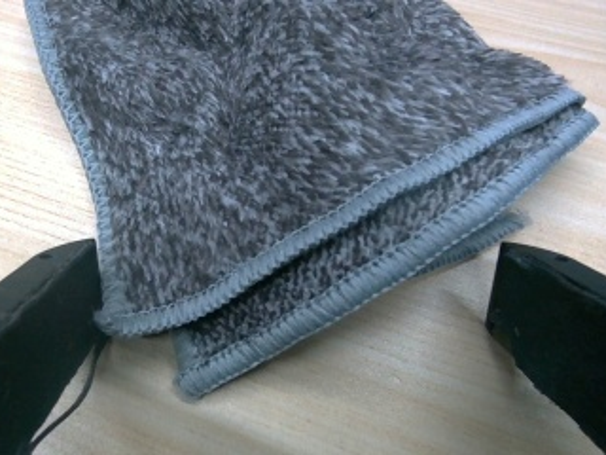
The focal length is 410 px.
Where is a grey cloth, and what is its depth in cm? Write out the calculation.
Pixel: (285, 143)
Edges: (96, 203), (580, 94)
Size in pixels = √((580 − 96)² + (203 − 94)²) = 496 px
Actual size ≈ 12.2 cm
Distance = focal length × actual size / size in pixels = 410 × 12.2 / 496 = 10.1 cm
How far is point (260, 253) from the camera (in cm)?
8.4
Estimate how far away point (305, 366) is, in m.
0.095
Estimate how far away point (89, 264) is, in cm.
8.0
